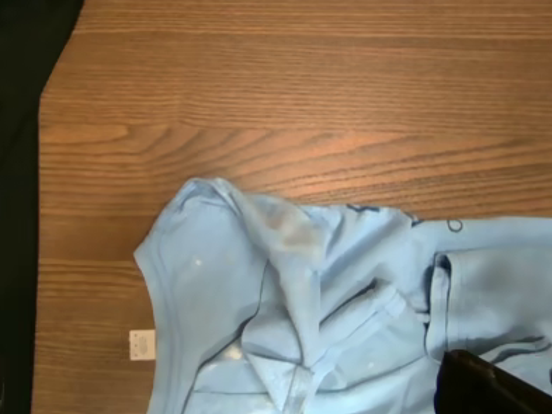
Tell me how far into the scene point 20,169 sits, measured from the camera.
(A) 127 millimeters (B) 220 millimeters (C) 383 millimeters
C

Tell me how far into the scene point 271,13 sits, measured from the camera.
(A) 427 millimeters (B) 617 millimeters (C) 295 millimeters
A

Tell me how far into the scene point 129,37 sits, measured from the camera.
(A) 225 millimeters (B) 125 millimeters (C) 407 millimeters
C

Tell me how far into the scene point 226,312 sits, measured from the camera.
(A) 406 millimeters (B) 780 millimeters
A

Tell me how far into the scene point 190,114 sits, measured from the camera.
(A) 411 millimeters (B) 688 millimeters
A

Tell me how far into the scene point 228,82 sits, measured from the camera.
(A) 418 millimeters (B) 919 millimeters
A

